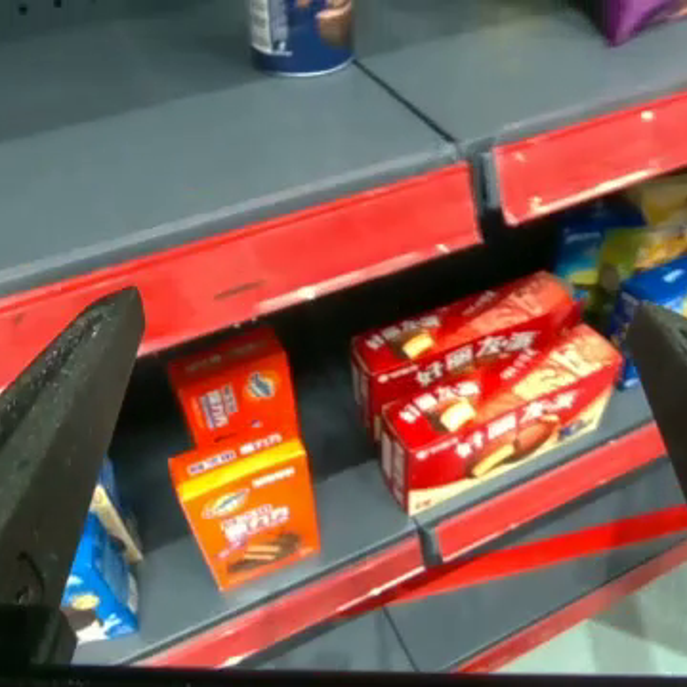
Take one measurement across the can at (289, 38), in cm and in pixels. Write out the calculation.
Physical size: about 6.0 cm
Edges: (250, 38), (352, 38)
Size in pixels = 352 - 250 = 102 px
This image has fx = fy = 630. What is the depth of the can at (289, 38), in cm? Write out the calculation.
Depth = focal length * physical size / size in pixels = 630 * 6.0 / 102 = 37.1 cm
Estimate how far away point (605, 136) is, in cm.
33.7
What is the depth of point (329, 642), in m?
0.912
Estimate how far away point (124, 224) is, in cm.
28.2
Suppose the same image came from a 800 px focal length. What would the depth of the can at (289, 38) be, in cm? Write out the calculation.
Depth = focal length * physical size / size in pixels = 800 * 6.0 / 102 = 47.1 cm
